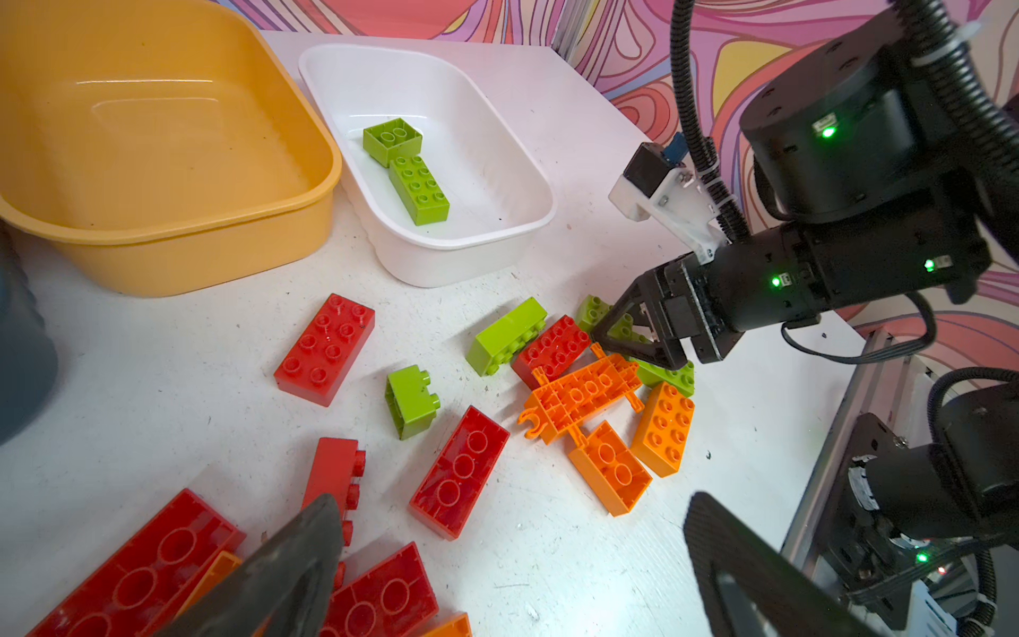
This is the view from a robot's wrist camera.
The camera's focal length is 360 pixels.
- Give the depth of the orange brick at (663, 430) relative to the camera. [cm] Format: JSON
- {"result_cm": 27.6}
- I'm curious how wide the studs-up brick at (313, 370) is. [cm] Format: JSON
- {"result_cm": 3.4}
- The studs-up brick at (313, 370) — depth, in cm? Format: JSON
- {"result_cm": 21.1}
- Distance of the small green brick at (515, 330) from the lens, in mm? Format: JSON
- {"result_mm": 266}
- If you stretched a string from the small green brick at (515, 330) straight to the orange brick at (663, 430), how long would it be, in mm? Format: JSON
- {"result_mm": 136}
